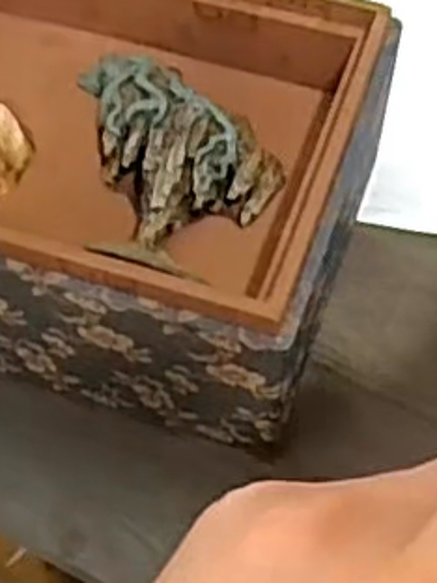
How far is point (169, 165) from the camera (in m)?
0.417
